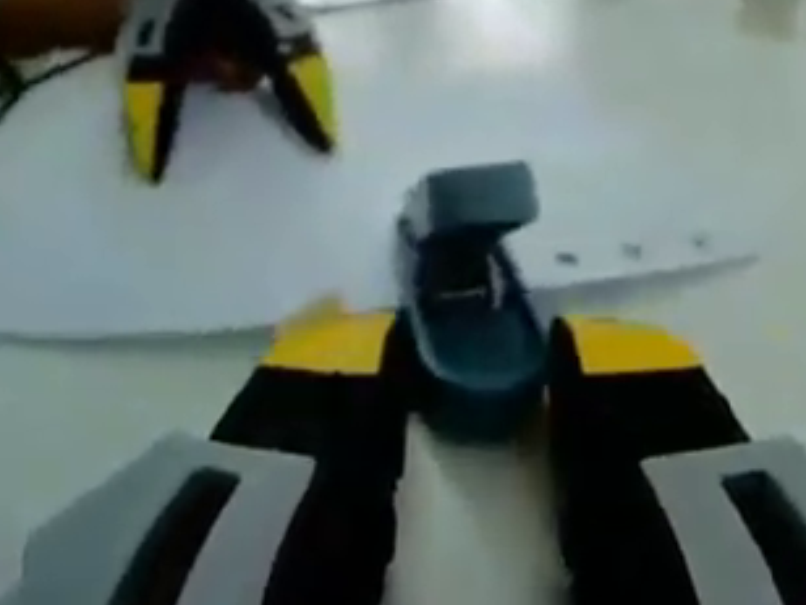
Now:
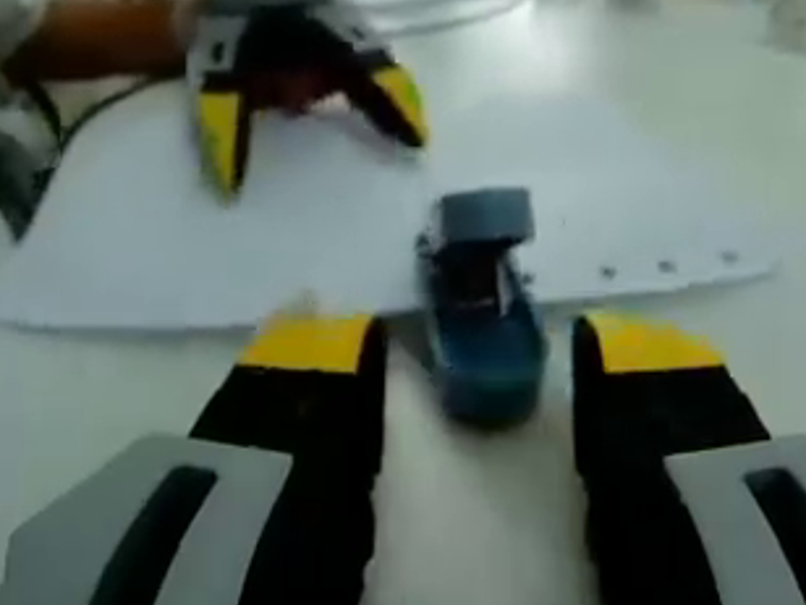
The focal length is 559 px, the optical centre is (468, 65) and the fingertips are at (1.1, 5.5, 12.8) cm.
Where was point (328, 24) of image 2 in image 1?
[258, 3]
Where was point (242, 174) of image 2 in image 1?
[162, 166]
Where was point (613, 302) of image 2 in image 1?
[579, 294]
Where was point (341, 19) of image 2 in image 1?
out of view
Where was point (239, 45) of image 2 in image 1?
[169, 24]
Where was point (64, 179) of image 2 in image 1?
out of view
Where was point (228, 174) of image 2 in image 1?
[148, 166]
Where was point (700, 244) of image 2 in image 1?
[671, 230]
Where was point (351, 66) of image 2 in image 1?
[273, 52]
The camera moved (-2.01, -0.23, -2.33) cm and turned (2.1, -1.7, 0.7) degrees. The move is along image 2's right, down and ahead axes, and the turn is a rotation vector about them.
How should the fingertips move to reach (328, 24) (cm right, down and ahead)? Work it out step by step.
Match in image 1: (258, 3)
Lens distortion: too large to triangulate
Depth by eye ≈ 31.1 cm
Right of the camera ≈ -8.0 cm
Down from the camera ≈ -2.3 cm
Offset = (right, down, depth) - fingertips = (-8.0, -2.3, 31.1) - (1.1, 5.5, 12.8) = (-9.1, -7.8, 18.3) cm
Would the fingertips close on that exact spot? no
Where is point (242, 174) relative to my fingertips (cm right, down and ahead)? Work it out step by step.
Match in image 1: (162, 166)
Lens distortion: too large to triangulate
Depth by eye ≈ 23.9 cm
Right of the camera ≈ -10.4 cm
Down from the camera ≈ 5.0 cm
Offset = (right, down, depth) - fingertips = (-10.4, 5.0, 23.9) - (1.1, 5.5, 12.8) = (-11.5, -0.5, 11.1) cm
Would the fingertips close on that exact spot? no
